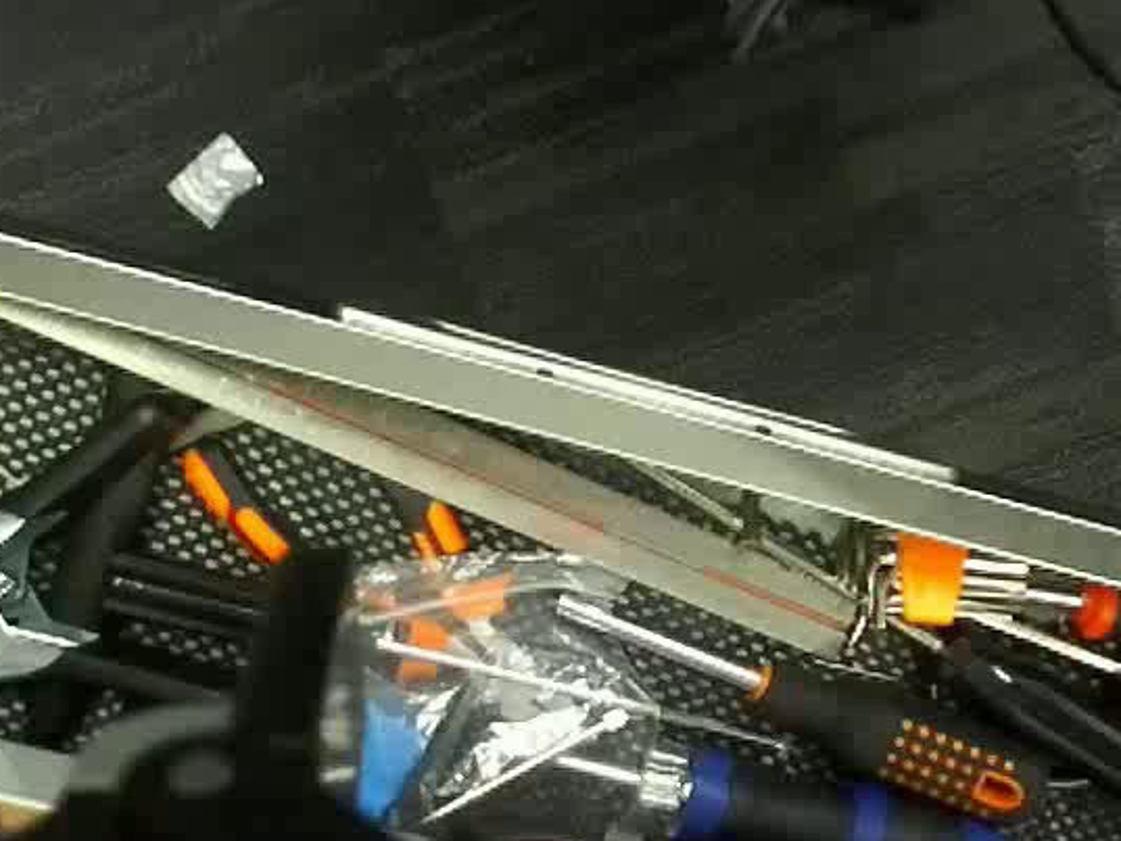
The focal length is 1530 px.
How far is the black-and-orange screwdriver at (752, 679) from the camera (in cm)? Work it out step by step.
True size ≈ 18.4 cm
Opposite edges: (561, 603), (1037, 793)
Size in the image = √((1037 - 561)² + (793 - 603)²) = 513 px
Distance = focal length · true size / size in the image = 1530 · 18.4 / 513 = 54.9 cm
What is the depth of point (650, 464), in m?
0.502
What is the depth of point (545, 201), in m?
1.316
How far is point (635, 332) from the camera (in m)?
1.334
